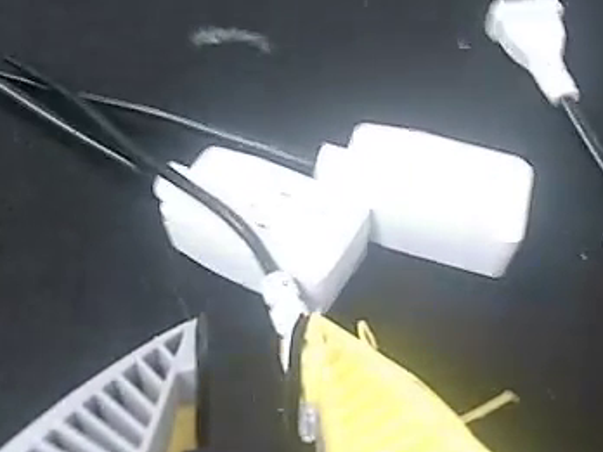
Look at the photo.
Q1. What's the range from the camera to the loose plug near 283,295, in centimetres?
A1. 18 centimetres

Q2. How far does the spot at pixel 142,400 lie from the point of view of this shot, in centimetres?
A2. 10 centimetres

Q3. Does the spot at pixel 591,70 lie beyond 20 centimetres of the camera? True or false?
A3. True

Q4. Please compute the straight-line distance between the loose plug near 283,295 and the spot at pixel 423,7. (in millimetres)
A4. 143 millimetres

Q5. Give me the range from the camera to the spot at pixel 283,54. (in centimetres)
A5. 26 centimetres

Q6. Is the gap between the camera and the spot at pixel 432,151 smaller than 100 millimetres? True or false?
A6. False

